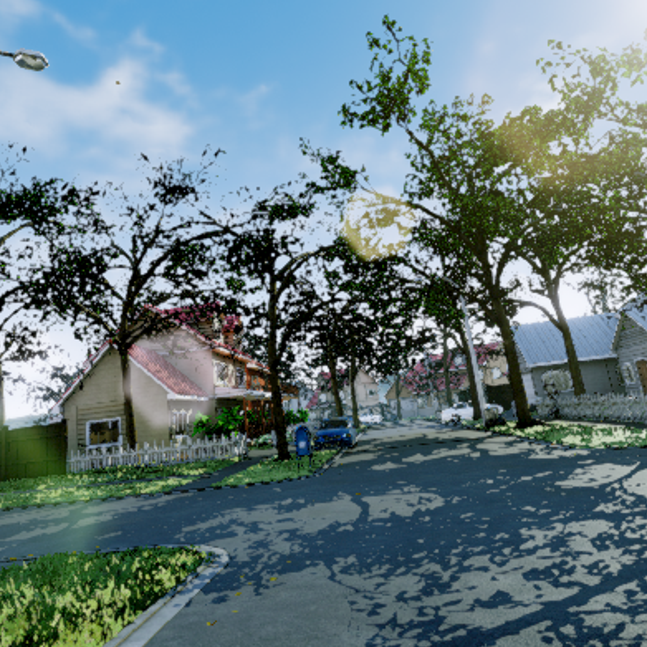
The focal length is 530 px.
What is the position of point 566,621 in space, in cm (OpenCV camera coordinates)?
(164, 202, 388)

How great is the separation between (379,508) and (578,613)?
5036 millimetres

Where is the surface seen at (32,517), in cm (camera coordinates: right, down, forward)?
(-698, 458, 1251)

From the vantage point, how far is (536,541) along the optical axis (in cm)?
597

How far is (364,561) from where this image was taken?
5.85 m

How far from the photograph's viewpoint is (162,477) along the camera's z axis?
730 inches

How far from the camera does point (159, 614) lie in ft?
15.7

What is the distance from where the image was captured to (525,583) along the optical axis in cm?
471

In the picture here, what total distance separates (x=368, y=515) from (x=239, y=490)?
19.1 feet

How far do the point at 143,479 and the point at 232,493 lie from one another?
24.3 feet

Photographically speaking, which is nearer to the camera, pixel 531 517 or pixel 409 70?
pixel 531 517

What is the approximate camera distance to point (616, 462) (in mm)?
11324

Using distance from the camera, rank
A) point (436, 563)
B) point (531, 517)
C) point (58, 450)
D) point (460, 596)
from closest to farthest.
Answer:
point (460, 596) → point (436, 563) → point (531, 517) → point (58, 450)

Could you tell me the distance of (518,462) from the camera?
13039mm

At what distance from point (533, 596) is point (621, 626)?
75 cm

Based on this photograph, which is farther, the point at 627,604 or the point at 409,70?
the point at 409,70

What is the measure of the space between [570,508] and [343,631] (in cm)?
459

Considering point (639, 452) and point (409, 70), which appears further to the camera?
point (409, 70)

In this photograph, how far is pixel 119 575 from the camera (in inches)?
235

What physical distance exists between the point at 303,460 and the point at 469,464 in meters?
6.90

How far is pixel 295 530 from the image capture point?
7839 mm

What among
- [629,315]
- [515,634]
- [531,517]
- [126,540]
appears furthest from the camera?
[629,315]

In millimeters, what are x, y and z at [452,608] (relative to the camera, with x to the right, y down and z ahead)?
(973, 2176, 4312)
